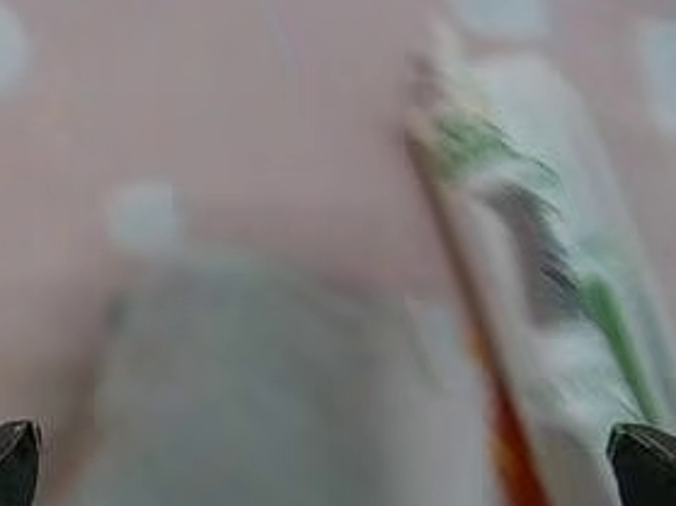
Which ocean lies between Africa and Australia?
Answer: The Indian Ocean lies between them.
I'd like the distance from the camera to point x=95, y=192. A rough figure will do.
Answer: 159 mm
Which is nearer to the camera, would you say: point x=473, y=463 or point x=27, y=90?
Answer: point x=473, y=463
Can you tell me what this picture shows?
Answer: It's a blurry close-up of a pinkish surface with pale spots, a greyish object at the lower left and middle, and a white item with green and orange-red markings on the right, with dark gripper tips at the bottom corners.
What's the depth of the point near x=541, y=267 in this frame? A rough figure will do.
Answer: 161 mm
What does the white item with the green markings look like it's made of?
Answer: It looks like shiny plastic wrapping, though the blur makes it hard to be certain.
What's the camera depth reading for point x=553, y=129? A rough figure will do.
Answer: 179 mm
